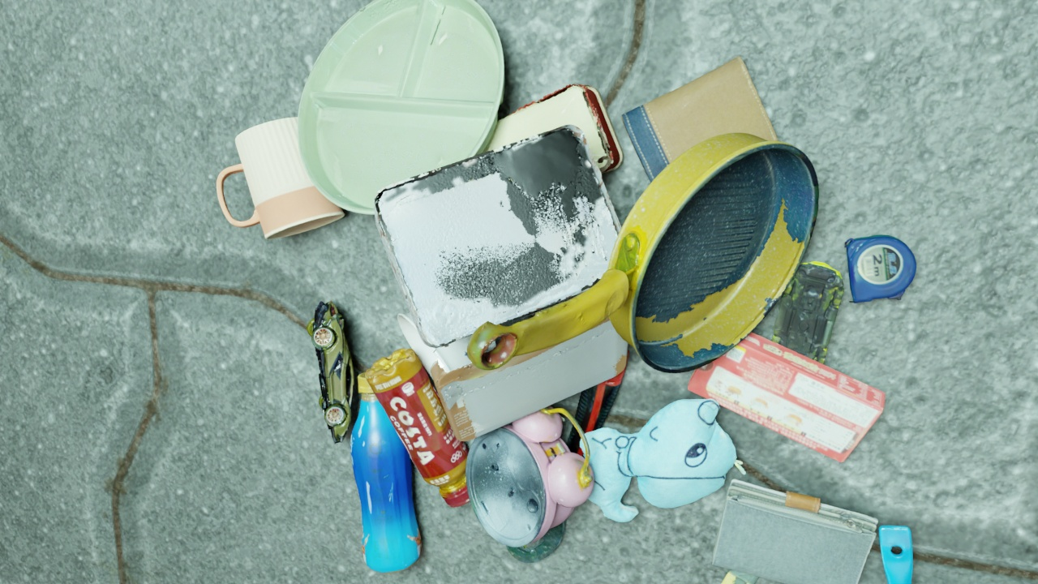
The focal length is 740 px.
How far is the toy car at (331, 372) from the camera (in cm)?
81.3
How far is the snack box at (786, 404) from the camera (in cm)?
67.1
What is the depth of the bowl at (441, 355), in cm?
74.9
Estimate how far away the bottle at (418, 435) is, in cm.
78.3
